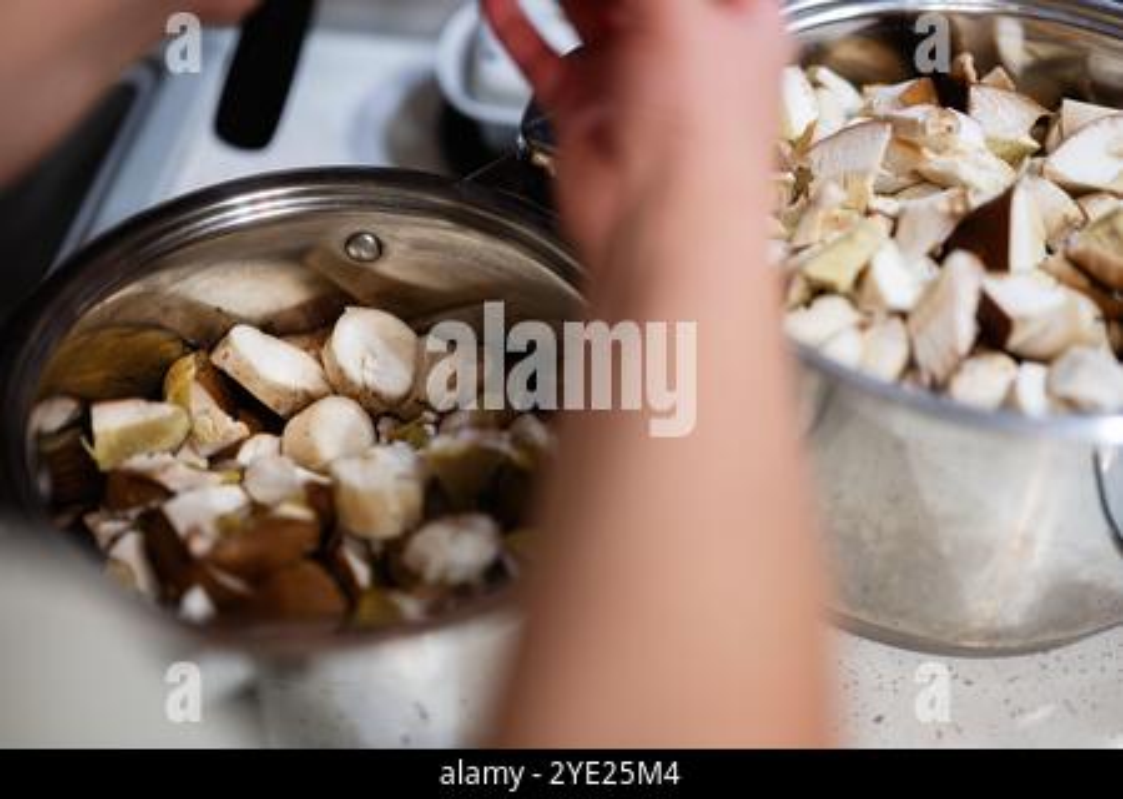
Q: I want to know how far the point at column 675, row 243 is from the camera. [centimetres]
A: 65.0 centimetres or so.
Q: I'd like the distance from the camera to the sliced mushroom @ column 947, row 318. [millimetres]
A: It's about 733 millimetres away.
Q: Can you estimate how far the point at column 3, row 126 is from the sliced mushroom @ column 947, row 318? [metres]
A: Straight line: 0.376 metres.
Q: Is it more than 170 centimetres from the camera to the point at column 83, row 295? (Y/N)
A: N
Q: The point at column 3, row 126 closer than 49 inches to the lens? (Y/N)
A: Y
